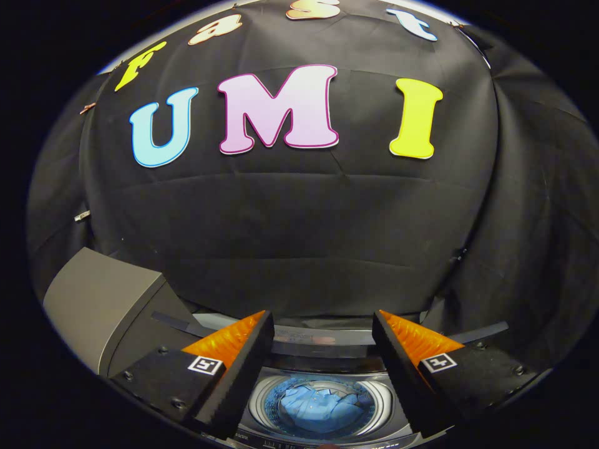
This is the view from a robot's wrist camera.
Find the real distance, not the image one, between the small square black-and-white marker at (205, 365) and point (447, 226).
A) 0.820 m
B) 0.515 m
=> A
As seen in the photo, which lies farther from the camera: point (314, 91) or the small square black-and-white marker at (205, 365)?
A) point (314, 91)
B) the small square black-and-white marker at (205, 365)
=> A
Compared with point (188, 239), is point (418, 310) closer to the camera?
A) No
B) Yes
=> A
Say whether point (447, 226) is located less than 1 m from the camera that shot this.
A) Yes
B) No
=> A
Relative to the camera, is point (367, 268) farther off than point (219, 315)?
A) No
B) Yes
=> A
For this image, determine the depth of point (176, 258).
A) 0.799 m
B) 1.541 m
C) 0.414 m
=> A
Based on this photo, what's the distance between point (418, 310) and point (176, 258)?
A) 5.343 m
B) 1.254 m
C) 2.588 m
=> B
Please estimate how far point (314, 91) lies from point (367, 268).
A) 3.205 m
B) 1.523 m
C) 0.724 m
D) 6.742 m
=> C
